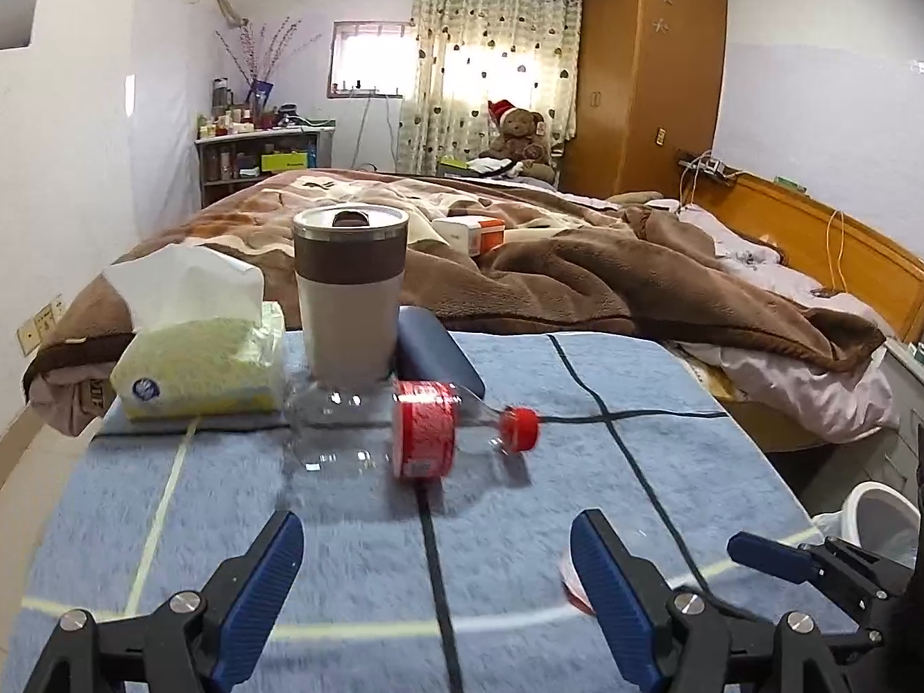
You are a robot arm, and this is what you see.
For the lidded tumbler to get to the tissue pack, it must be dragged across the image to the left.
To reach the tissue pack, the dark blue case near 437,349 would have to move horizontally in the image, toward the left.
